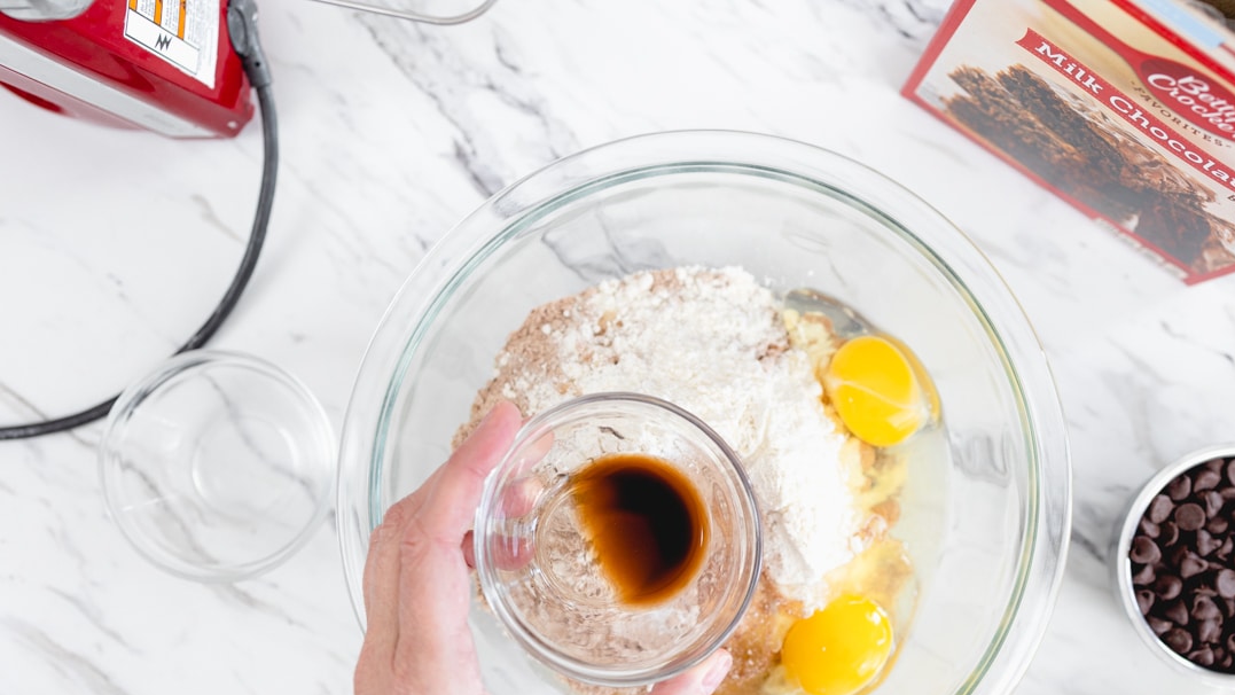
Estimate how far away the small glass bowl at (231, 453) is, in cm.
65.0
